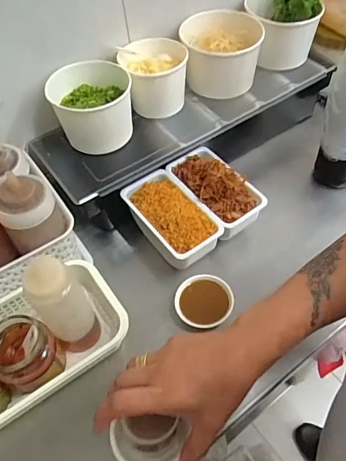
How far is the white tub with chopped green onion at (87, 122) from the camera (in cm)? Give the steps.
Endpoints: (88, 60), (88, 155)
Physical size ~ 13.2 cm
Size in the image = 155 - 60 = 95 px
Focal length ~ 410 px
Depth = focal length * physical size / size in the image = 410 * 13.2 / 95 = 57.0 cm
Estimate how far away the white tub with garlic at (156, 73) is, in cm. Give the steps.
Endpoints: (152, 37), (152, 119)
Physical size ~ 11.8 cm
Size in the image = 119 - 37 = 82 px
Depth = focal length * physical size / size in the image = 410 * 11.8 / 82 = 59.0 cm
